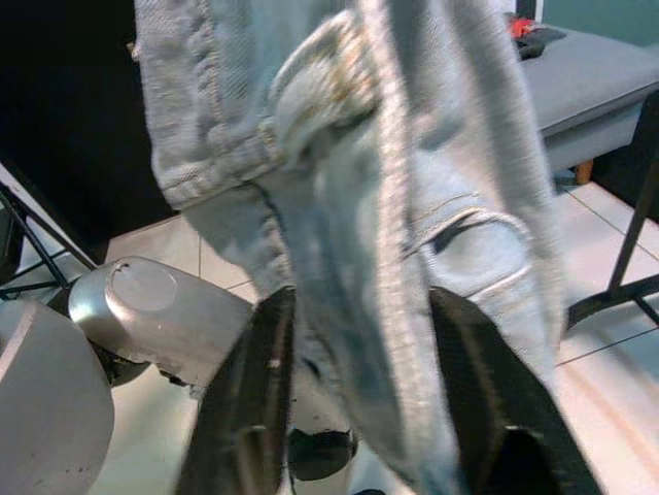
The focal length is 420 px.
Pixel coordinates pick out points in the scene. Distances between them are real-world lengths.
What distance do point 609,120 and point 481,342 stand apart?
101.8cm

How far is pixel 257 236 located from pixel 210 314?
0.197 meters

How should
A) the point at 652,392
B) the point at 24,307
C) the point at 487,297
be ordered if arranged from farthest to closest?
the point at 652,392 → the point at 24,307 → the point at 487,297

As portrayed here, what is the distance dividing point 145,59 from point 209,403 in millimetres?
132

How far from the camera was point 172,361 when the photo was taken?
0.325 metres

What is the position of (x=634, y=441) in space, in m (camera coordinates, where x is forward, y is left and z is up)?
(0.719, -0.538, -0.357)

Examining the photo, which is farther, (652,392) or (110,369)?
(652,392)

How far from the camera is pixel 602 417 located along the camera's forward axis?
760 mm

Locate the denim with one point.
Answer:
[360, 207]

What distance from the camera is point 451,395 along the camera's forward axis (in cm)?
8.8

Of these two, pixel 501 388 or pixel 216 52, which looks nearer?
pixel 501 388

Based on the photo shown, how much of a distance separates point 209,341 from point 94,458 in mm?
110

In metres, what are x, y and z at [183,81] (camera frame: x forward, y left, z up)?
(0.152, 0.054, 0.058)

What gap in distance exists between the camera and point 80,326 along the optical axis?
0.292m

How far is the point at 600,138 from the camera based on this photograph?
0.903m

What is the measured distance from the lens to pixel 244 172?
0.491 ft

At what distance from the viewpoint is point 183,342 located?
0.321m

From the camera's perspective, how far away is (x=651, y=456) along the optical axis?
2.290 feet
